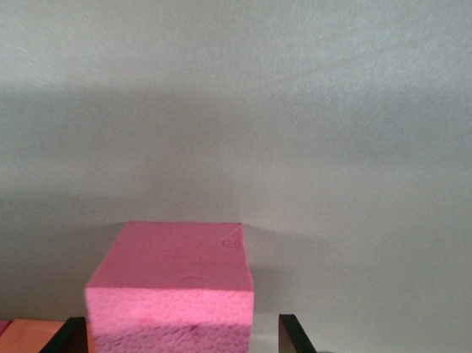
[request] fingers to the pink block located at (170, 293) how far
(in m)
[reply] 0.064
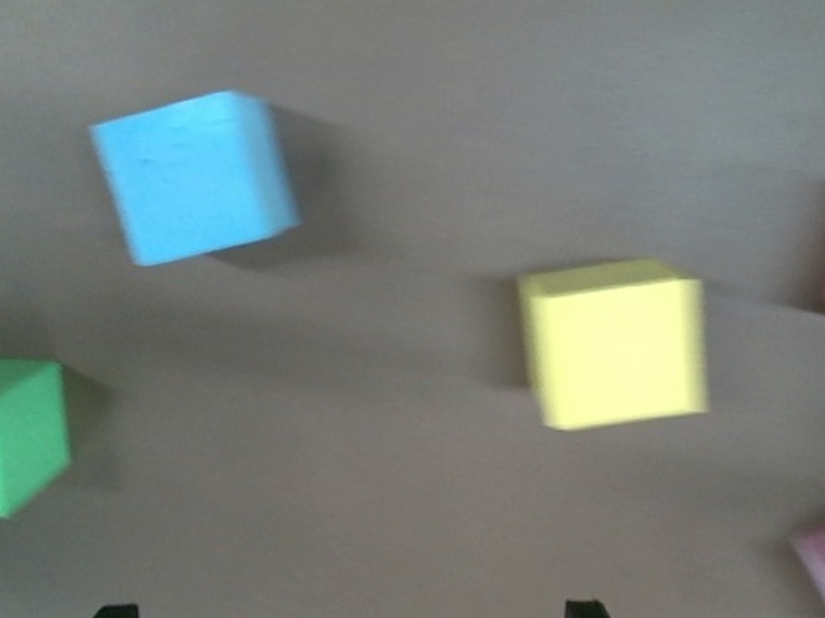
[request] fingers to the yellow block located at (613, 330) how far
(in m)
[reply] 0.185
